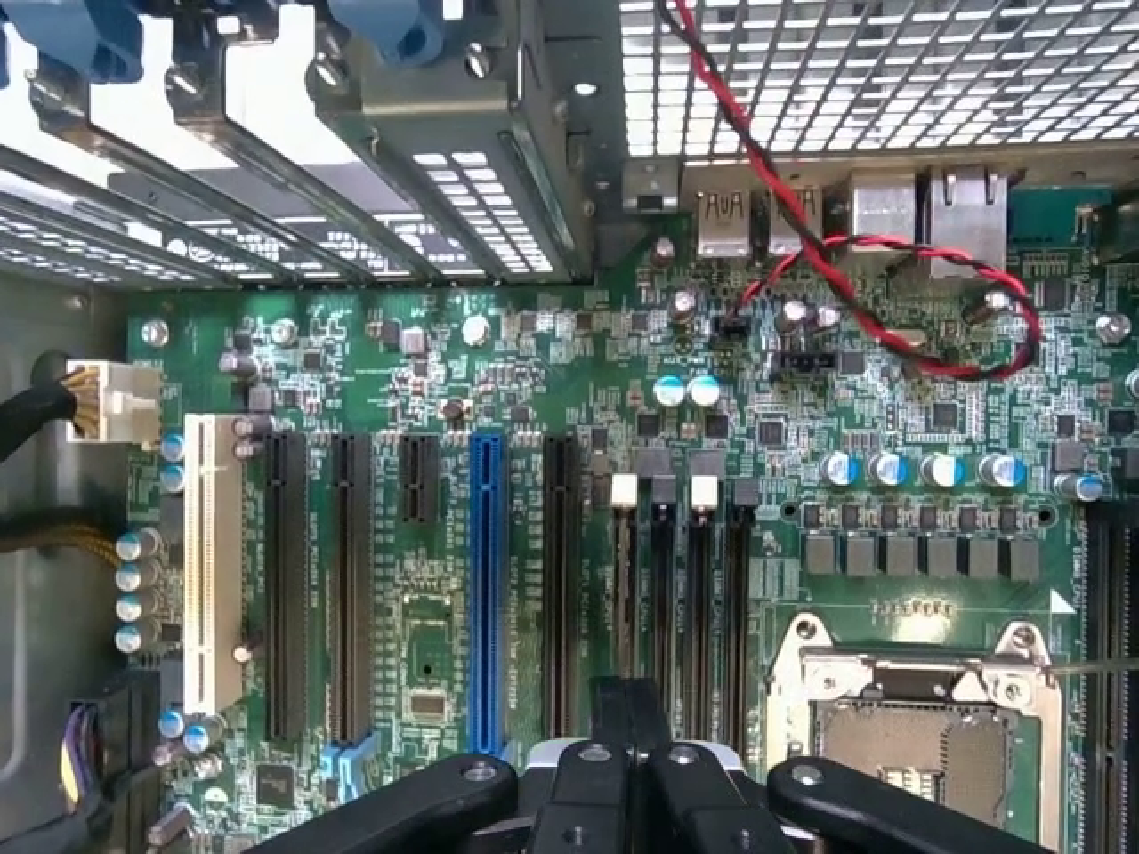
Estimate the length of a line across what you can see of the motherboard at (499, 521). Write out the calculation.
True span ~ 27.4 cm
Edges: (132, 522), (1086, 520)
Span in pixels = sqrt((1086 - 132)**2 + (522 - 520)**2) = 954 px
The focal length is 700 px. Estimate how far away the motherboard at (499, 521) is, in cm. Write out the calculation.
Distance from the camera = focal length * true span / span in pixels = 700 * 27.4 / 954 = 20.1 cm
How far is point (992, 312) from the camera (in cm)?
17.9
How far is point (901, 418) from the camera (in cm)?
19.0
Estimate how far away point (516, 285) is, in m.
0.202
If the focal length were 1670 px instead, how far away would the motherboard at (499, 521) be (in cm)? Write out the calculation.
Distance from the camera = focal length * true span / span in pixels = 1670 * 27.4 / 954 = 48.0 cm
